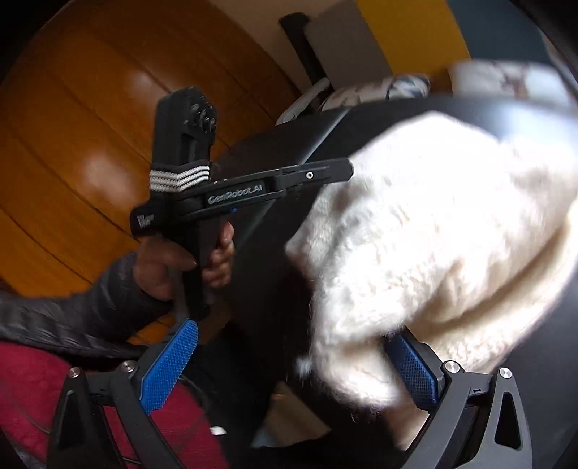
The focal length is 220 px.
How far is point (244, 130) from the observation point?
1.302 meters

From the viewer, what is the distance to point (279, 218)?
15.74 inches

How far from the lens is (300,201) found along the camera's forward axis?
1.275ft

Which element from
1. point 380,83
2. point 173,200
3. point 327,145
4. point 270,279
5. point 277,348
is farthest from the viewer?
point 380,83

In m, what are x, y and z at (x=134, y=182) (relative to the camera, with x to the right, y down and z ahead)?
(-0.877, -0.378, 0.999)

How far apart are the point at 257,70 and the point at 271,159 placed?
121.2 cm

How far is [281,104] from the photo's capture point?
1.395m

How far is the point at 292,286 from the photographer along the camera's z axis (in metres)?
0.291

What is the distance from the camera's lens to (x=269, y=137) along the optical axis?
75.6 centimetres

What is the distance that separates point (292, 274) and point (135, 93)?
1423 mm

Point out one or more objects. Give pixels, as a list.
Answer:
- glossy wooden floor [90, 126]
- sweater [434, 223]

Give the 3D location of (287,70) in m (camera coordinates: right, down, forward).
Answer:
(-0.008, -1.366, 1.293)

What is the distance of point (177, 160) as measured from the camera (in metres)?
0.141

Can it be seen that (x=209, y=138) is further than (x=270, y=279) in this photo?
No

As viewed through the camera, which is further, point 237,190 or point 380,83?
point 380,83

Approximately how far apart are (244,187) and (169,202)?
58 millimetres

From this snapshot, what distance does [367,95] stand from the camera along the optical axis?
66.1cm

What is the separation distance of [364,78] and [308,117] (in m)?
0.538
